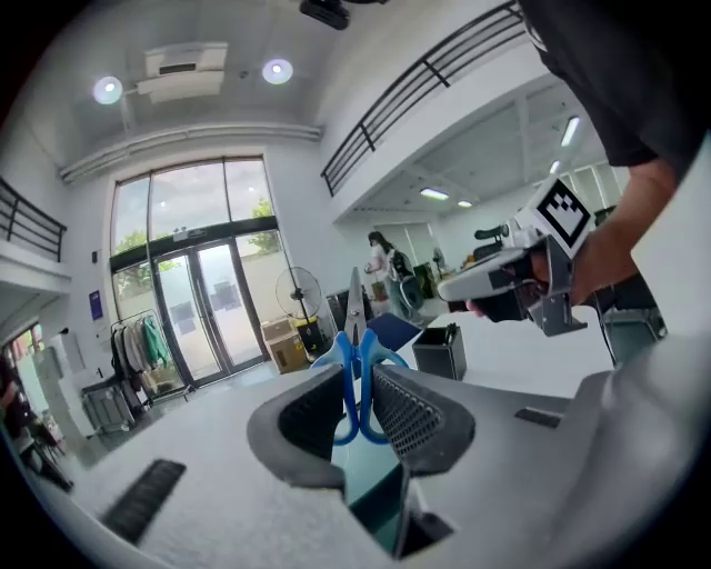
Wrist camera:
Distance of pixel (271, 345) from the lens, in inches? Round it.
91 in.

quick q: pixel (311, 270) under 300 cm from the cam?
No.

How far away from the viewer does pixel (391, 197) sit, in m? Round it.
3.98 m.

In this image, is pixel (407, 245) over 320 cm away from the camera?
Yes.

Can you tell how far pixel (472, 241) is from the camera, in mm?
5935 mm.

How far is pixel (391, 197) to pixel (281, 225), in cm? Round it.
275 cm.

